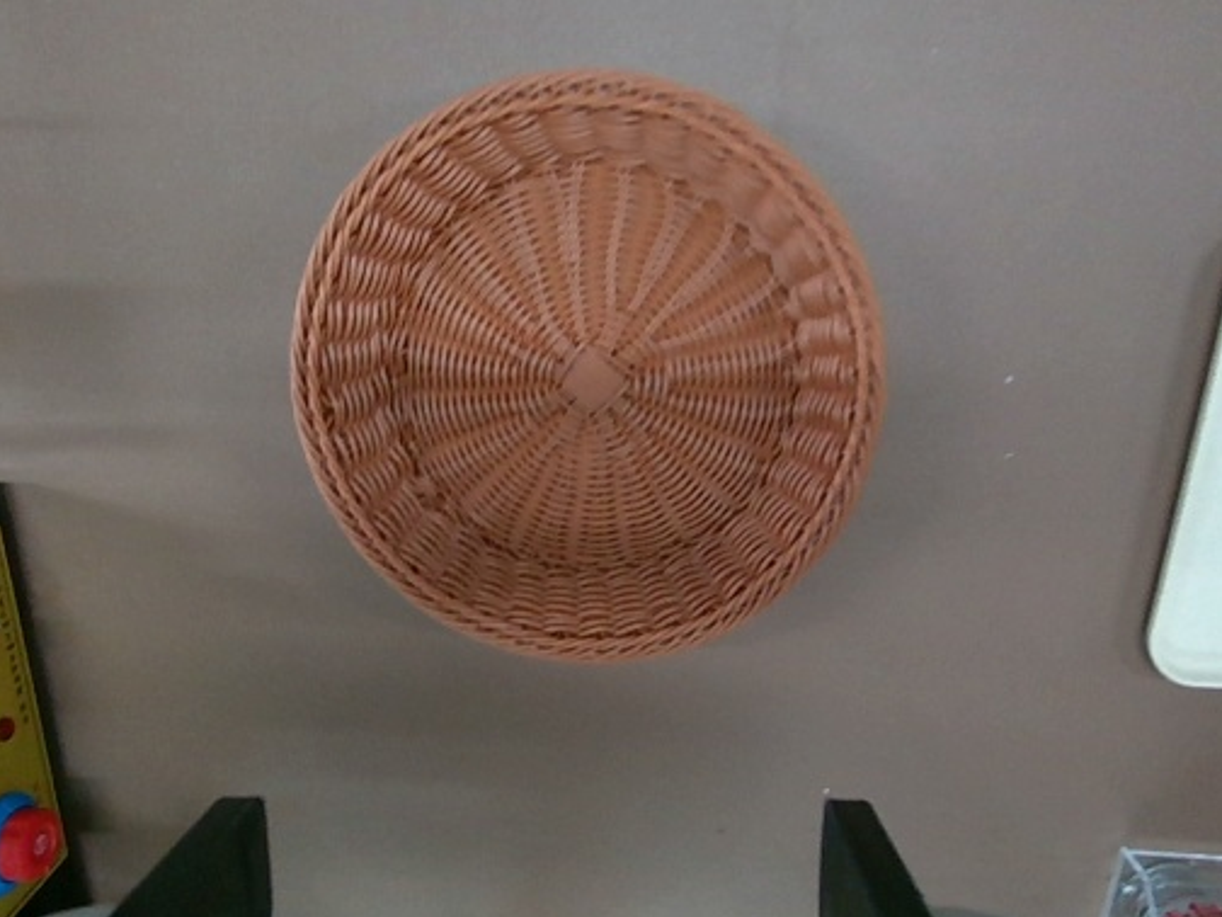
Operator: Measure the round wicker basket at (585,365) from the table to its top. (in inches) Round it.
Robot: Its top is 2 inches up.
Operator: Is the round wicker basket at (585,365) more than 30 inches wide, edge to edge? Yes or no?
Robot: No.
